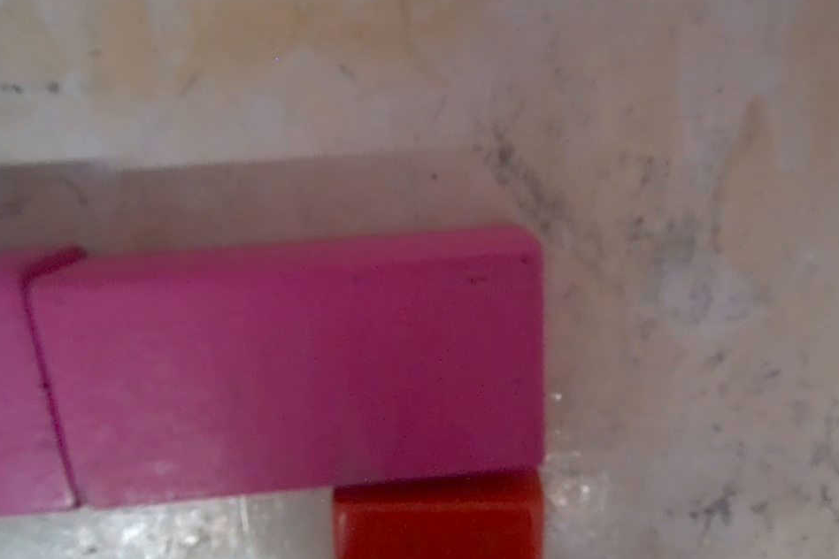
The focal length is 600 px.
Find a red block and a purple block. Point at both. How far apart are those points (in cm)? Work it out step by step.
Red block: at (436, 543), depth ≈ 8.1 cm
Purple block: at (330, 363), depth ≈ 7.5 cm
Offset across the image ≈ 2.7 cm
Depth offset = 8.1 − 7.5 = 0.6 cm
Total distance = √(offset across the image² + depth offset²) = √(2.7² + 0.6²) = 2.8 cm
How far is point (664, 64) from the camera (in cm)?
8.4
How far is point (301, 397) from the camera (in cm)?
7.6
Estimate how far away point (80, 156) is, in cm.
8.1
